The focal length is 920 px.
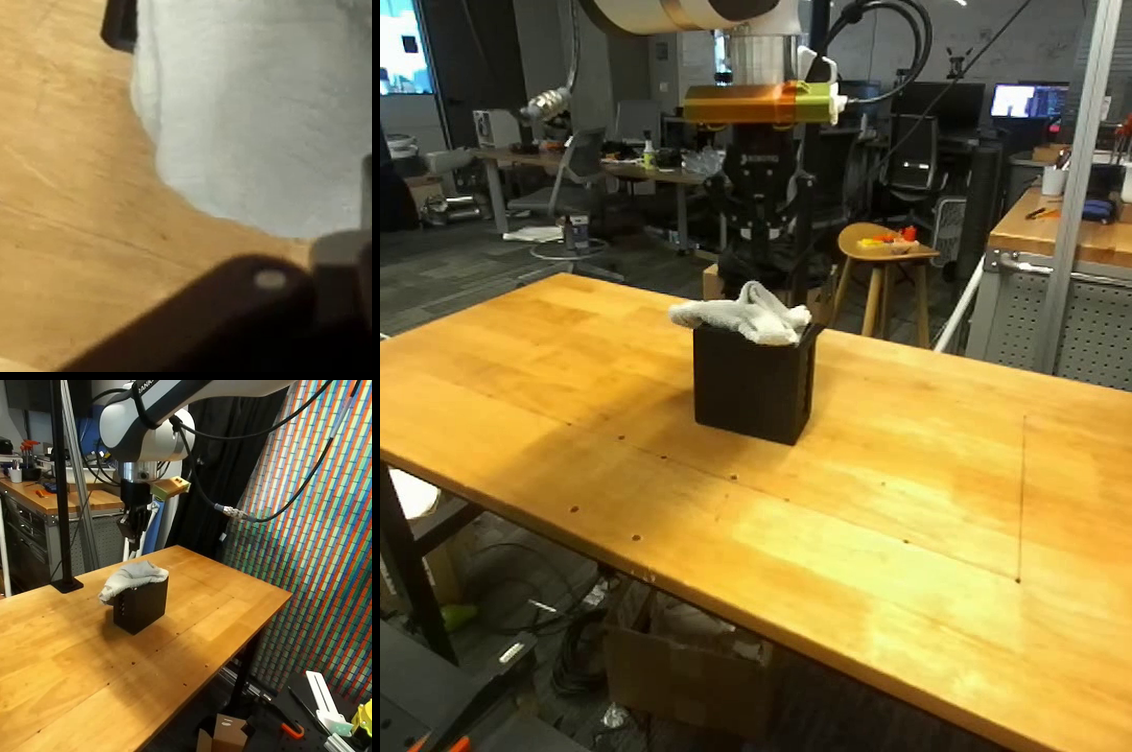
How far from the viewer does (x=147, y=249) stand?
422mm

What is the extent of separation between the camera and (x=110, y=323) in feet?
1.449

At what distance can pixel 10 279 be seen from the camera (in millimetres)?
436

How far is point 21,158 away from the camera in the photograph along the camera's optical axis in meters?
0.410

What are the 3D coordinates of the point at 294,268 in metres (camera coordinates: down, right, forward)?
(0.011, 0.015, 0.124)

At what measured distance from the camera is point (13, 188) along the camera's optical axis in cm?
41.6

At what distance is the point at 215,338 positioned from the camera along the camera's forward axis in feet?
0.359

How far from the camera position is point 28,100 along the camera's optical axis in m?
0.397

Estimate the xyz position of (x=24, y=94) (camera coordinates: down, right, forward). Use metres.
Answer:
(-0.039, -0.068, 0.396)

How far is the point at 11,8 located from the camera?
1.247 ft

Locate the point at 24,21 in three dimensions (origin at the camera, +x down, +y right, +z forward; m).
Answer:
(-0.069, -0.066, 0.382)

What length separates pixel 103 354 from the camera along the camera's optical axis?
108mm
